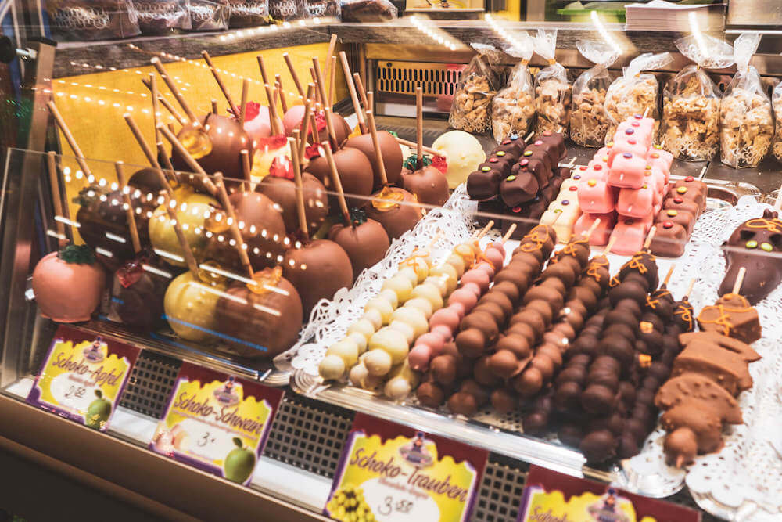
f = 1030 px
From where the picture was taken, the chocolate apple on stick at (256,302) is about 94.1 centimetres away.
The distance from the camera to the bag of candied nuts at (695,100) is 143.8 centimetres.
The camera is separated from the wooden stick at (233,224) by 94.2 centimetres.
End to end, the chocolate apple on stick at (256,302) spans about 17.5 centimetres.
To grasp the bag of candied nuts at (695,100), the gripper must open about 8.1 centimetres.
